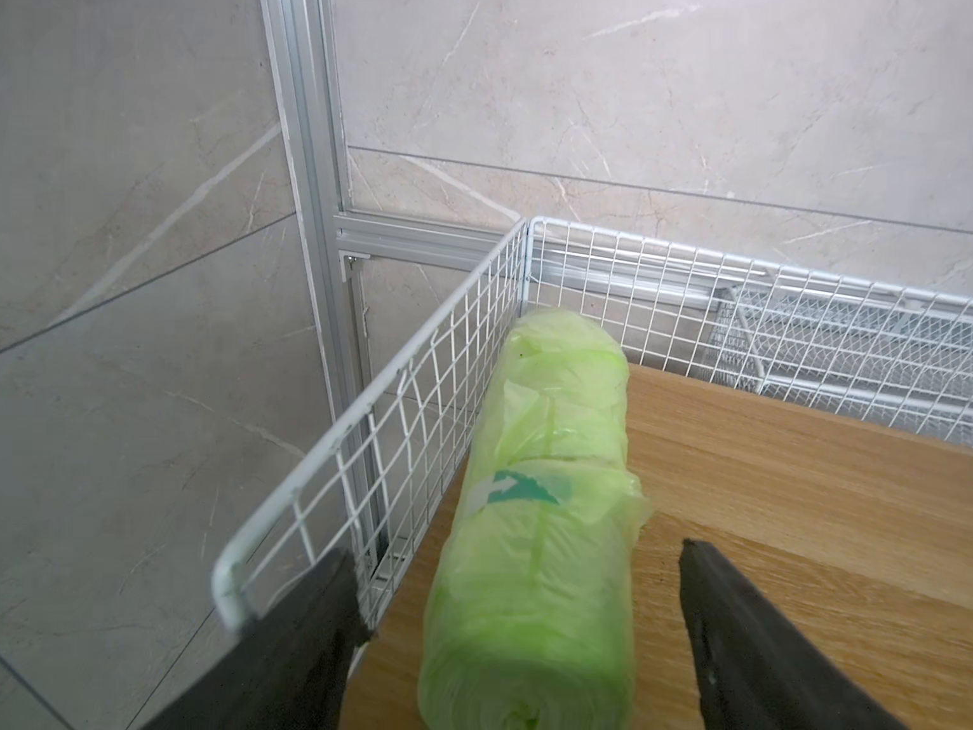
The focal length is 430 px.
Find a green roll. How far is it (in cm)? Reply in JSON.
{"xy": [526, 620], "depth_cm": 7.9}
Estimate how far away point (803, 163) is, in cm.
31.2
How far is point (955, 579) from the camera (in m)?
0.15
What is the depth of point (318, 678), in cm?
8.1
